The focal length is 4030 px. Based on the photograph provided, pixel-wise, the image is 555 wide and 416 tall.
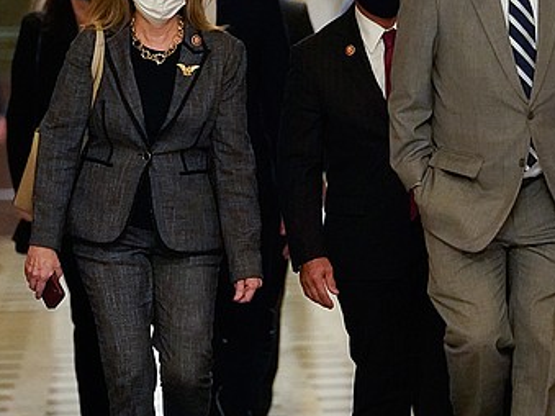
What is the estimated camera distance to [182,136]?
419 inches

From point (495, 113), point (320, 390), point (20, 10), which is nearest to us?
point (495, 113)

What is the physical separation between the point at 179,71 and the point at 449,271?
3.11 ft

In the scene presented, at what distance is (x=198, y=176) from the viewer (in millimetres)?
10714

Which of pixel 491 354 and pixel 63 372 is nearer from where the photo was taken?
pixel 491 354

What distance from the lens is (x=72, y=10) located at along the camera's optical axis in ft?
42.1

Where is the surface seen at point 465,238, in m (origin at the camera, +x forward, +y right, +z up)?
(10.08, 0.47, -0.08)

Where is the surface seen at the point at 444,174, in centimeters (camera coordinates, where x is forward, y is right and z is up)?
(1017, 42, 8)

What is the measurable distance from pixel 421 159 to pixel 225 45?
0.86 metres

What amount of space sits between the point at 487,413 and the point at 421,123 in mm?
843

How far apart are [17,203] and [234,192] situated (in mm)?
977

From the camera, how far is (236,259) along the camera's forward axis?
34.9 feet

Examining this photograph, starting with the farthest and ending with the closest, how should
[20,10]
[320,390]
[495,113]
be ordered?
1. [20,10]
2. [320,390]
3. [495,113]

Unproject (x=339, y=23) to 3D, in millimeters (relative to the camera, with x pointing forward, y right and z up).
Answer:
(11012, 170, 504)

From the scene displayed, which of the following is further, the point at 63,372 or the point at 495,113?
the point at 63,372

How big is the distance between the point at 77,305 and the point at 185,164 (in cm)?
213

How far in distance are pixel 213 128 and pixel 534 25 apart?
1078mm

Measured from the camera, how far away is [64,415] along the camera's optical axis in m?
16.4

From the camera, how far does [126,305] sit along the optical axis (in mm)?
10633

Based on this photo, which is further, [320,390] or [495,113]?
[320,390]

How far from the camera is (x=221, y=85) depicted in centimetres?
1071

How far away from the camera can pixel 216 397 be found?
44.1ft

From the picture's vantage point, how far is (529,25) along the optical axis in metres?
10.1
